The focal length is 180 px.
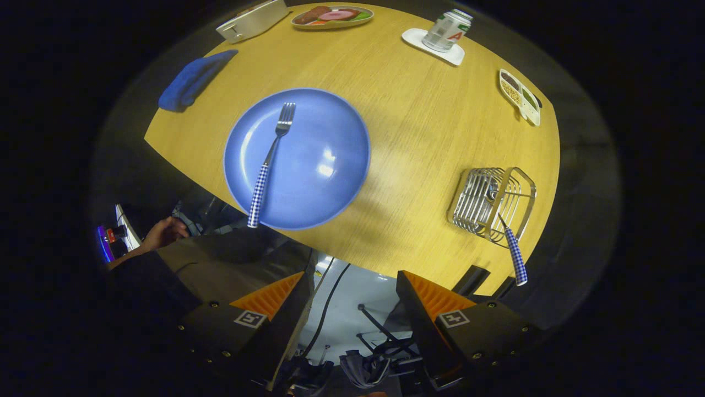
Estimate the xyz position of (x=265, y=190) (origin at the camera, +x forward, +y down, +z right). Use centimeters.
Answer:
(23.4, -2.5, -13.1)

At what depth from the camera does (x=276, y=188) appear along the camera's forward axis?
0.237 meters

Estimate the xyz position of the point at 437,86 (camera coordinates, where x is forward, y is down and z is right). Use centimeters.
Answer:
(22.5, -23.9, 14.0)

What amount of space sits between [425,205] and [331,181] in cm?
14.4

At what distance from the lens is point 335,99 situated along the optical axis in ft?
0.656

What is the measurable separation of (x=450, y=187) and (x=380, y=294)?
1.217 m

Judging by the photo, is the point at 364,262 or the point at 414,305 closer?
the point at 414,305

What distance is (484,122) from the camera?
9.36 inches

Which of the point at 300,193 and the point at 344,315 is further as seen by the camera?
the point at 344,315

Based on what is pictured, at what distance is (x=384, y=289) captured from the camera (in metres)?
1.175

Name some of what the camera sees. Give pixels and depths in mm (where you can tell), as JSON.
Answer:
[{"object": "blue plate", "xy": [325, 165], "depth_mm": 237}, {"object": "can", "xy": [447, 30]}, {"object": "white coaster", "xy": [435, 48]}, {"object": "small divided tray", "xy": [519, 96]}, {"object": "wooden table", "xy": [429, 138], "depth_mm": 241}, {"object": "white box", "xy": [253, 19]}]

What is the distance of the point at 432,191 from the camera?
25.6 centimetres

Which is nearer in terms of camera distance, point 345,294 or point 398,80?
point 398,80

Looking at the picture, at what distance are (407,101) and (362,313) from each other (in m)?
1.534

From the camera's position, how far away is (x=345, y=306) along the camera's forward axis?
3.939 feet

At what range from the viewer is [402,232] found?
26.6cm

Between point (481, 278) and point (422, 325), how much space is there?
0.315 metres

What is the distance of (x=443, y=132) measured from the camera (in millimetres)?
240
